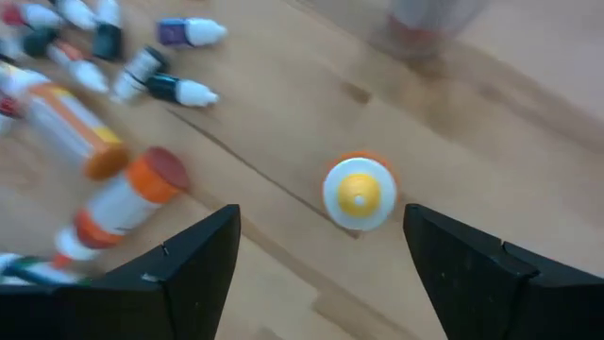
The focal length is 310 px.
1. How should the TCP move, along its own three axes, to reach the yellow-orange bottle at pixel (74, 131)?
6.6 in to the left, 0.2 in up, 4.4 in forward.
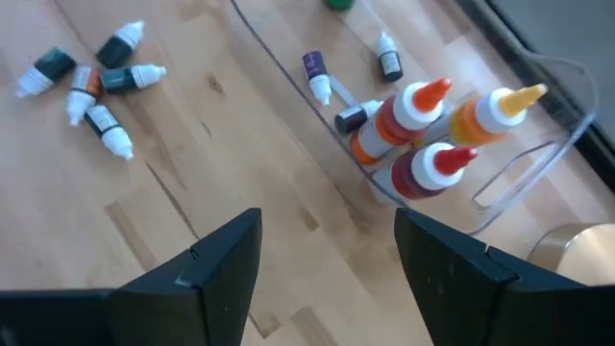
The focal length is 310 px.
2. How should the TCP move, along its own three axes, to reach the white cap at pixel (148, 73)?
5.5 in to the left, 1.7 in up, 6.7 in forward.
